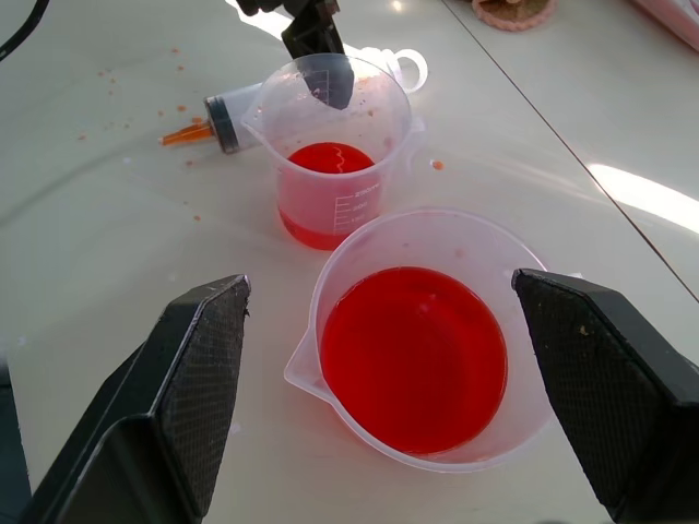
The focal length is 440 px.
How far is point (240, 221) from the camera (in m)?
0.277
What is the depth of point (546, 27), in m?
0.380
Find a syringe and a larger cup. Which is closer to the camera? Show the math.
Syringe: at (226, 108), depth ~ 27.5 cm
Larger cup: at (329, 97), depth ~ 24.0 cm
Comparison: 24.0 < 27.5
Closer to the camera: larger cup
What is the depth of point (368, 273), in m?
0.204
